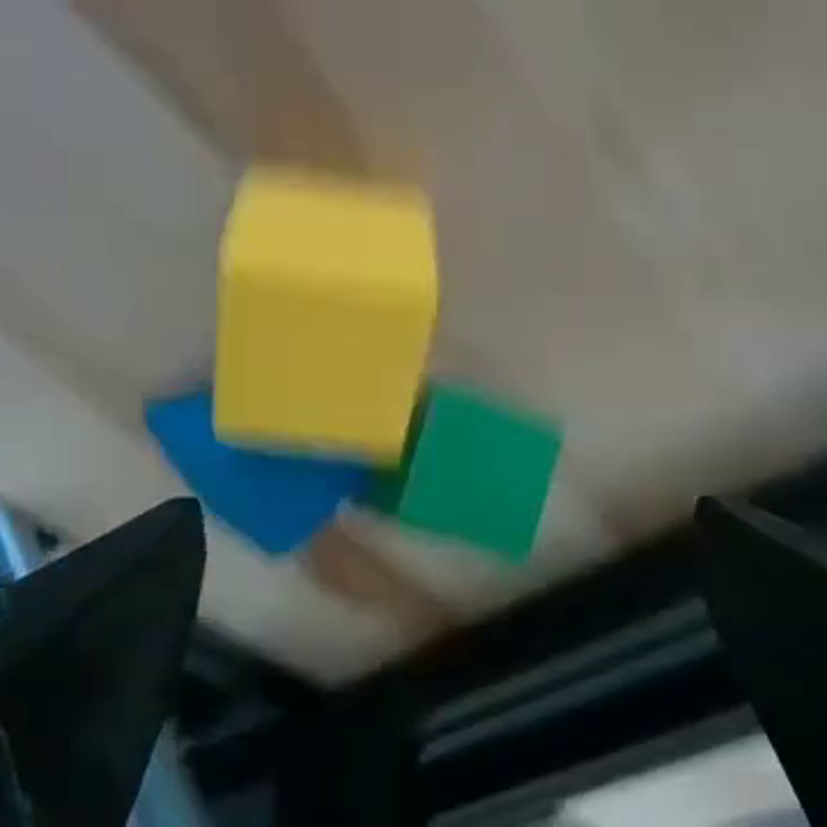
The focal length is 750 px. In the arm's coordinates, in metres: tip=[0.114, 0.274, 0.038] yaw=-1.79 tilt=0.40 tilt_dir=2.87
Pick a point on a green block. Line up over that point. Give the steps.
Green block: at (481, 472)
Going straight down, the gripper lands at: (459, 333)
Gap right in the picture ≈ 0.005 m
Gap up in the picture ≈ -0.026 m
Picture right, in the arm's axes = (cos(yaw), sin(yaw)) = (cos(-1.79), sin(-1.79)) = (-0.217, -0.976)
Picture up, in the arm's axes = (-sin(yaw), cos(yaw)) = (0.976, -0.217)
Move = gap right × picture right + gap up × picture up = 0.005 × (-0.217, -0.976) + (-0.026) × (0.976, -0.217) = (-0.026, 0.001) m
Goal = tip + move = (0.114, 0.274) + (-0.026, 0.001) = (0.088, 0.275) m
Distance to move = √((-0.026)² + 0.001²) = 0.026 m
Lined up already (within 0.02 m)? 0.026 ≥ 0.02, so no
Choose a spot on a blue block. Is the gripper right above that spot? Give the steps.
Blue block: at (258, 488)
Going straight down, the gripper lands at: (459, 333)
Gap right in the picture ≈ -0.040 m
Gap up in the picture ≈ -0.031 m
Picture right, in the arm's axes = (cos(yaw), sin(yaw)) = (cos(-1.79), sin(-1.79)) = (-0.217, -0.976)
Picture up, in the arm's axes = (-sin(yaw), cos(yaw)) = (0.976, -0.217)
Move = gap right × picture right + gap up × picture up = -0.040 × (-0.217, -0.976) + (-0.031) × (0.976, -0.217) = (-0.022, 0.046) m
Goal = tip + move = (0.114, 0.274) + (-0.022, 0.046) = (0.092, 0.320) m
Distance to move = √((-0.022)² + 0.046²) = 0.051 m
Lined up (within 0.02 m)? 0.051 ≥ 0.02, so no
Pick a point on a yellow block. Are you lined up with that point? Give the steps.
Yellow block: at (327, 343)
Going straight down, the gripper lands at: (459, 333)
Gap right in the picture ≈ -0.022 m
Gap up in the picture ≈ 0.017 m
Picture right, in the arm's axes = (cos(yaw), sin(yaw)) = (cos(-1.79), sin(-1.79)) = (-0.217, -0.976)
Picture up, in the arm's axes = (-sin(yaw), cos(yaw)) = (0.976, -0.217)
Move = gap right × picture right + gap up × picture up = -0.022 × (-0.217, -0.976) + 0.017 × (0.976, -0.217) = (0.021, 0.018) m
Goal = tip + move = (0.114, 0.274) + (0.021, 0.018) = (0.135, 0.292) m
Distance to move = √(0.021² + 0.018²) = 0.028 m
Lined up (within 0.02 m)? 0.028 ≥ 0.02, so no
